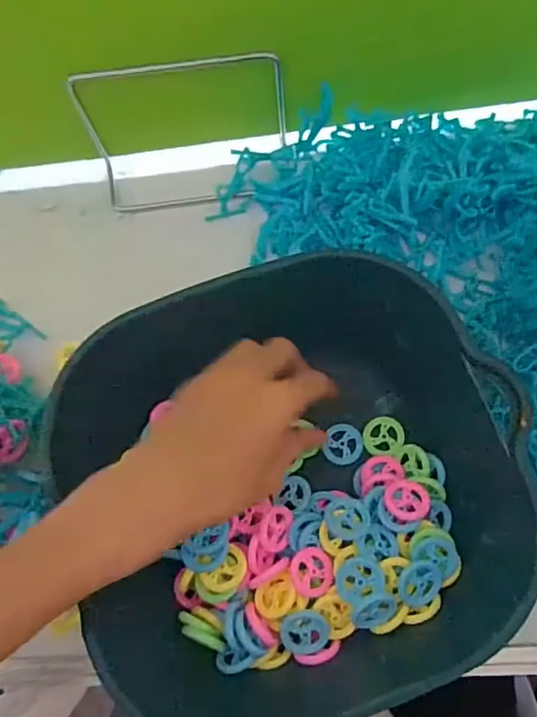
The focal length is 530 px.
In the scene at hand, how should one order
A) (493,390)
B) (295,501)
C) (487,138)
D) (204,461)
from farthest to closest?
(487,138) → (295,501) → (493,390) → (204,461)

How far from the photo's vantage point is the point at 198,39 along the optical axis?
0.470m

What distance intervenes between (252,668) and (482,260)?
13.28 inches

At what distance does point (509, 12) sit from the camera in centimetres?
42.6

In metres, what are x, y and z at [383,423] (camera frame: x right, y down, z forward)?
(0.084, 0.049, 0.375)

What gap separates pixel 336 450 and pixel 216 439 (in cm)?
13.0

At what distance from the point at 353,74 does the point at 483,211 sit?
0.580ft

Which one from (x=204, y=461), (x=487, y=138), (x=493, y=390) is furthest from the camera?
(x=487, y=138)

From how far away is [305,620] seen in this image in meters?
0.305

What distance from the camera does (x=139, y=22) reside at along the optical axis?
0.454 metres

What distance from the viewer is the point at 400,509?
32.6 cm

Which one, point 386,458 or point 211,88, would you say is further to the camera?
point 211,88

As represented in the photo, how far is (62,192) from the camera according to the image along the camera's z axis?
47.5 centimetres

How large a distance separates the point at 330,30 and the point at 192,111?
5.23 inches

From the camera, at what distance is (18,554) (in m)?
0.259

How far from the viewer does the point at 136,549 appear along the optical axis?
250mm

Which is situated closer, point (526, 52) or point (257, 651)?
point (257, 651)

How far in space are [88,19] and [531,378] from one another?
1.360 ft

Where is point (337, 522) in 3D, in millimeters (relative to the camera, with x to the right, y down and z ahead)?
(44, 104, 320)

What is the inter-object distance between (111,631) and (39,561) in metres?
0.059

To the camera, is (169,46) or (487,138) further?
(169,46)

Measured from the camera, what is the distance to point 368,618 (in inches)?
11.80

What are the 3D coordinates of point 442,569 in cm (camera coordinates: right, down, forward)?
(10.9, 13.3, 30.7)
